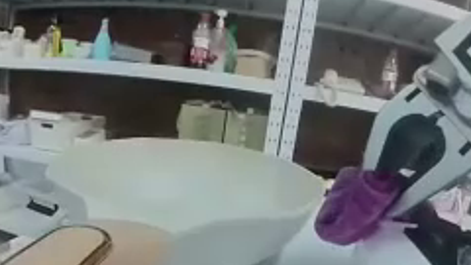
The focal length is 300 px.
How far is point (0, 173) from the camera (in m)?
1.653
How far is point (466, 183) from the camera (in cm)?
123.4
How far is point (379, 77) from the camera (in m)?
1.657
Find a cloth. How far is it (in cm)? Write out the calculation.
Location: (358, 203)
Endpoints: (338, 245), (375, 171)
Apparent size = √((375 - 338)² + (245 - 171)²) = 83 px
Real size ≈ 6.8 cm
Depth = focal length · real size / apparent size = 300 · 6.8 / 83 = 24.6 cm
